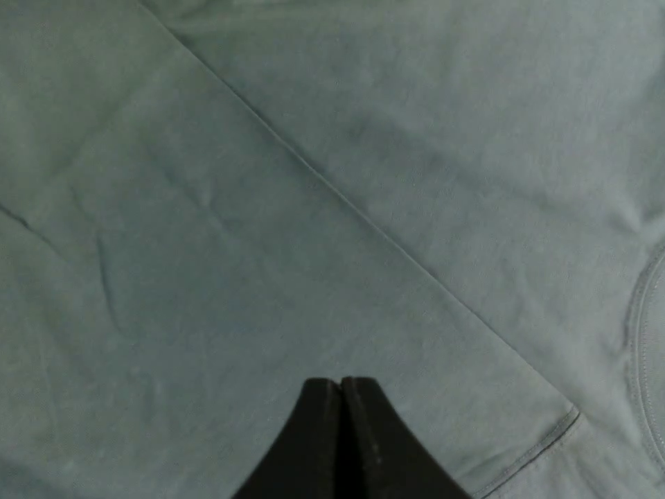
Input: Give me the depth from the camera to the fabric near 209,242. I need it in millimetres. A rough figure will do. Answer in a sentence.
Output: It's about 278 mm away.
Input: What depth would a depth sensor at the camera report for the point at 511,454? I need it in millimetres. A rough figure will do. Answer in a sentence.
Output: It's 303 mm away.
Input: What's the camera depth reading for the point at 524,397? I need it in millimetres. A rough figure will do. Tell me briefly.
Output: Close to 305 mm.
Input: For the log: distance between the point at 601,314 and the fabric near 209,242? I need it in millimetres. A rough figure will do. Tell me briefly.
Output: Estimated: 193 mm.
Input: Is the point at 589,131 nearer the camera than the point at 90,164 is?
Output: no
